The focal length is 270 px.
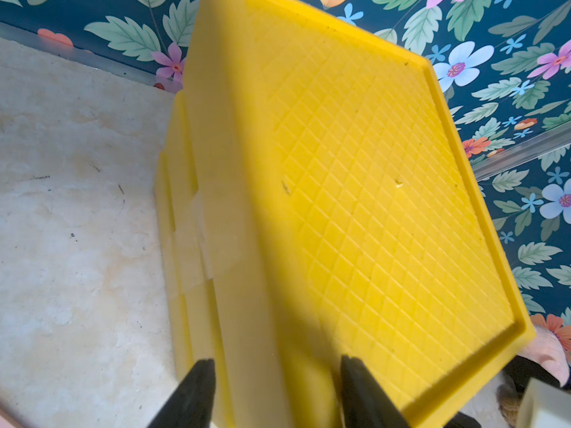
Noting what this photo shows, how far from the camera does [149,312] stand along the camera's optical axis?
0.854 feet

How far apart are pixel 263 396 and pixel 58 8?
403mm

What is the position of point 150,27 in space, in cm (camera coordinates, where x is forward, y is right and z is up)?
(31.1, -15.6, 20.2)

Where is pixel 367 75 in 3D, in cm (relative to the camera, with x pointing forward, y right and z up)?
(16.8, 5.0, 8.0)

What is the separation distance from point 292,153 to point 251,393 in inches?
3.59

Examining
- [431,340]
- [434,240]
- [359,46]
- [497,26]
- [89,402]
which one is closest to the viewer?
[431,340]

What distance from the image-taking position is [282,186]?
9.8cm

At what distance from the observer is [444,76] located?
1.386 feet

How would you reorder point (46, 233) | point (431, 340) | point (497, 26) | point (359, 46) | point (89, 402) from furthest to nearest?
point (497, 26)
point (46, 233)
point (89, 402)
point (359, 46)
point (431, 340)

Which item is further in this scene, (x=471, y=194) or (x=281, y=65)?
(x=471, y=194)

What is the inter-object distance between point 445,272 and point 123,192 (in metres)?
0.30

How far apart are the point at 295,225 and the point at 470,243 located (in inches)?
5.24

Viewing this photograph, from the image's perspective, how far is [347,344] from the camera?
0.328ft

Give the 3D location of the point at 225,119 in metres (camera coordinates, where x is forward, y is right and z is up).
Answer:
(0.107, -0.024, 0.035)

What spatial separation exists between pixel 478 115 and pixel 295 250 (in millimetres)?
591

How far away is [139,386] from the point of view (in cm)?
23.8

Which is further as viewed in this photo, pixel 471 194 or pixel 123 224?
pixel 123 224

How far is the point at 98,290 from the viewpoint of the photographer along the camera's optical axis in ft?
0.81

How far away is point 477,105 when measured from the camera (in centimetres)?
49.1

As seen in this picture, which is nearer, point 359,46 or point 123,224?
point 359,46

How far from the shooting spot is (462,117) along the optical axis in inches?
20.38

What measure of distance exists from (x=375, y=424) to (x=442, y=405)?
7.2 cm

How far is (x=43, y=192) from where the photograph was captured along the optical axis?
247 millimetres
